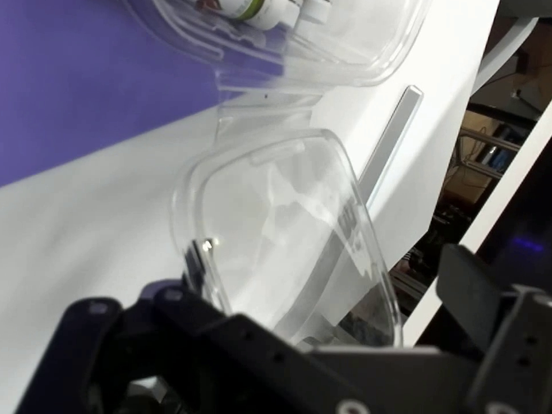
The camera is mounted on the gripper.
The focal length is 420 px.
more remote of the point at (172, 26) and the lid at pixel (248, 213):
The lid at pixel (248, 213).
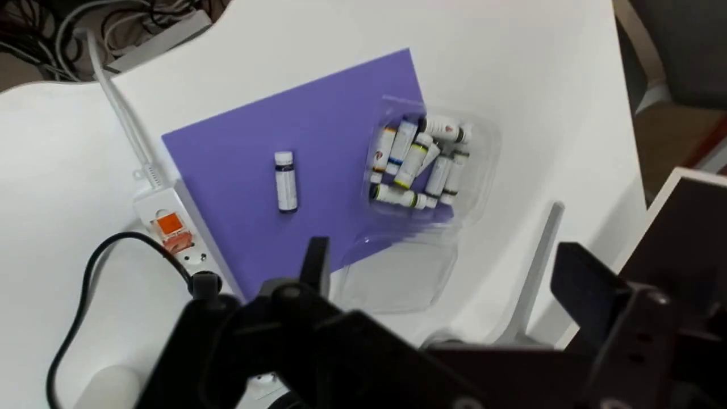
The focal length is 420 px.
more remote of the purple mat at pixel (335, 114) and the lid at pixel (398, 279):
The lid.
